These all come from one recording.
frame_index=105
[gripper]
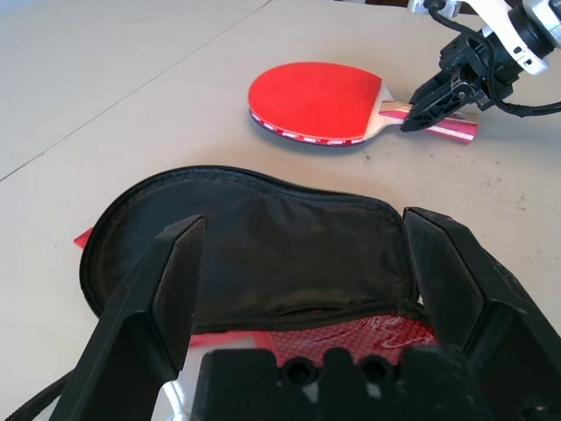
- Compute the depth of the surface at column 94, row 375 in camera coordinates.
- 6.5 cm.
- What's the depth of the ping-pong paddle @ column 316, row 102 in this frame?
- 41.6 cm.
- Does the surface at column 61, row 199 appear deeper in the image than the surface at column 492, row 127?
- Nope.
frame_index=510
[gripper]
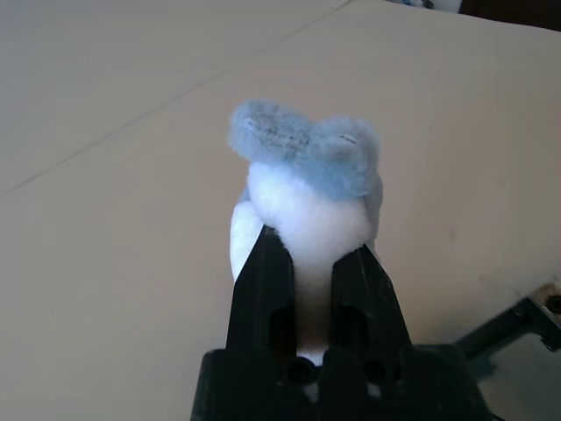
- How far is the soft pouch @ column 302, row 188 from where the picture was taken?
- 9.2 cm.
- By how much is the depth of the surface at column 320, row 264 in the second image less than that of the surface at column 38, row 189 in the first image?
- 26.6 cm.
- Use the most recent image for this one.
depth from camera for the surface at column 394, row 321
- 7.5 cm.
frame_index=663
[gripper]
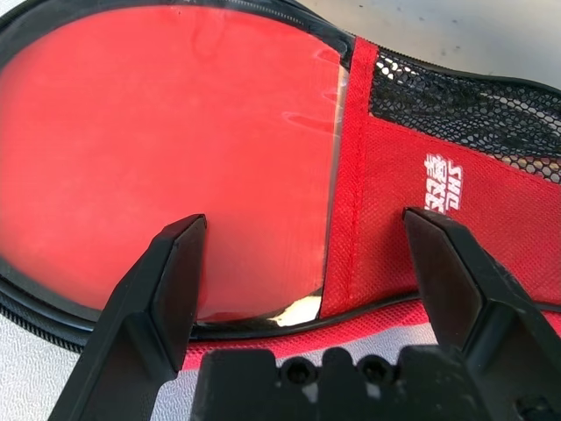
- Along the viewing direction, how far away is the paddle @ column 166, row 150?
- 13.9 cm.
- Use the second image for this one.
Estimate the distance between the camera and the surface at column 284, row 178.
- 9.4 cm.
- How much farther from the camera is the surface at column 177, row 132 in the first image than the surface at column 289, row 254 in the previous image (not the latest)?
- 32.5 cm.
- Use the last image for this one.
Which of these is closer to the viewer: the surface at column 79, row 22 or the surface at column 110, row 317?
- The surface at column 110, row 317.
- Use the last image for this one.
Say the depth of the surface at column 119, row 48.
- 16.0 cm.
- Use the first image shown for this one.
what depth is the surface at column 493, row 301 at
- 7.3 cm.
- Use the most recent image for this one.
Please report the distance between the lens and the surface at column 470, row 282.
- 7.9 cm.
